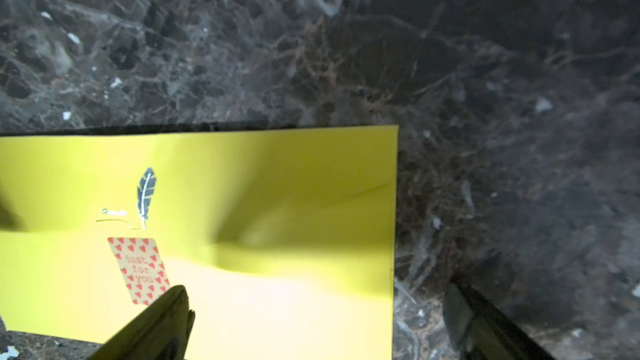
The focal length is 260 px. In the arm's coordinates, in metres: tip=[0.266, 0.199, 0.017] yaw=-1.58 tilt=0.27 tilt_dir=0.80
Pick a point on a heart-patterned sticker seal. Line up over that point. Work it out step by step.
Heart-patterned sticker seal: at (137, 270)
Spot straight below the gripper: (322, 278)
Gap right in the image ≈ -0.086 m
Gap up in the image ≈ -0.009 m, after correcting for the viewing angle (in raw pixels, the point is above the landing spot)
Image right, in the arm's axes = (cos(yaw), sin(yaw)) = (cos(-1.58), sin(-1.58)) = (-0.009, -1.000)
Image up, in the arm's axes = (-sin(yaw), cos(yaw)) = (1.000, -0.009)
Move = gap right × image right + gap up × image up = -0.086 × (-0.009, -1.000) + (-0.009) × (1.000, -0.009) = (-0.008, 0.086) m
Target = tip + move = (0.266, 0.199) + (-0.008, 0.086) = (0.258, 0.285) m
Distance to move = √((-0.008)² + 0.086²) = 0.086 m
Lined up before moving (within 0.02 m)? 0.086 ≥ 0.02, so no
